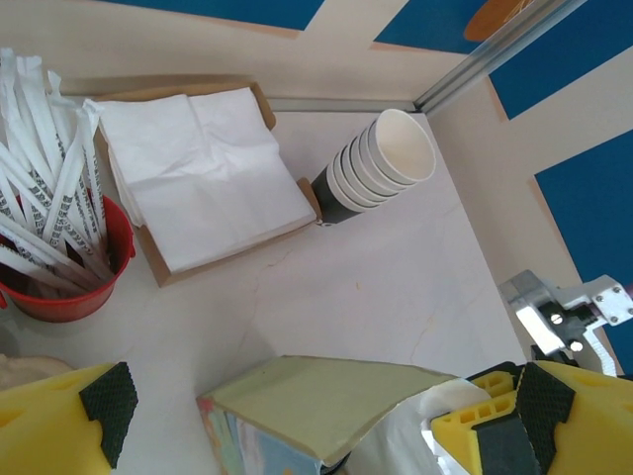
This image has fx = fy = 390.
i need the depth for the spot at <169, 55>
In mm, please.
455
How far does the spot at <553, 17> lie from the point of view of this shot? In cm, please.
62.3
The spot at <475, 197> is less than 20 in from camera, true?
no
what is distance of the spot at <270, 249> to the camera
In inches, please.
20.3
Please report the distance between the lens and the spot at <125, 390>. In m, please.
0.091
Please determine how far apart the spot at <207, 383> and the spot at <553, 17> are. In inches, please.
29.4
